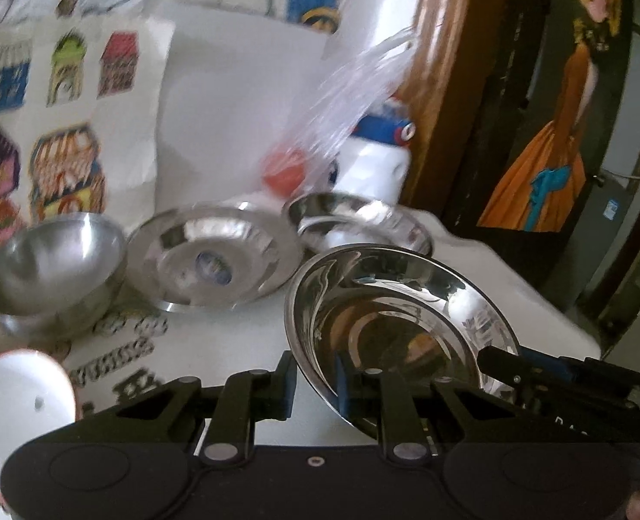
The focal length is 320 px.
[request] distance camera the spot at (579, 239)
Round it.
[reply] 1.16m
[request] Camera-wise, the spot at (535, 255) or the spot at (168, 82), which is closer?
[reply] The spot at (168, 82)
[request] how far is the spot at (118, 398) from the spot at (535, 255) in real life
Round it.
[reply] 1.28m
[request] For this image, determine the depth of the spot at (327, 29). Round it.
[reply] 0.37m
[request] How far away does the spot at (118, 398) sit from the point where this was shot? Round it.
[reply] 0.15m
